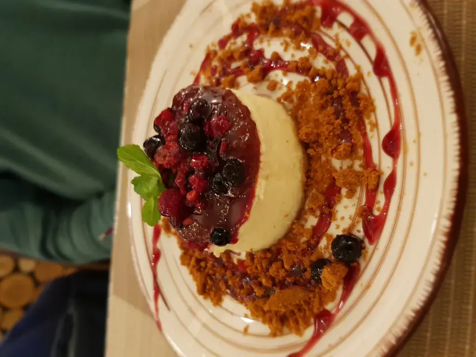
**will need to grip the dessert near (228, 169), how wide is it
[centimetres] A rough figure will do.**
8 centimetres

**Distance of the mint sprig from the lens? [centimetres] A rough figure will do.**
27 centimetres

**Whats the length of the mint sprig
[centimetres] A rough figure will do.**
4 centimetres

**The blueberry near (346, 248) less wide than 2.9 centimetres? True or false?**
true

